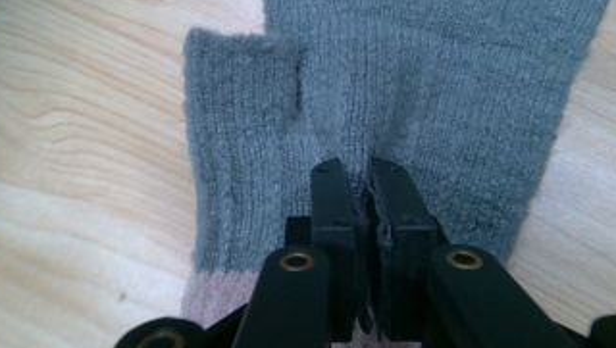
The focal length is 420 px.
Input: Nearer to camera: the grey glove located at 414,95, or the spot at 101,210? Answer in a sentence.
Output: The grey glove located at 414,95 is nearer the lens.
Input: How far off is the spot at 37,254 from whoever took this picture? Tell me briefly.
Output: Roughly 18.6 cm.
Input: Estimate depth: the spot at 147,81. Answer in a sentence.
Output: It's 19.6 cm away.
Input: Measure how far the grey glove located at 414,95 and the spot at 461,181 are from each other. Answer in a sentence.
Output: I get 3.4 cm.
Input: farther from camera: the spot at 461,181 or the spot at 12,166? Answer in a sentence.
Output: The spot at 12,166 is further away.
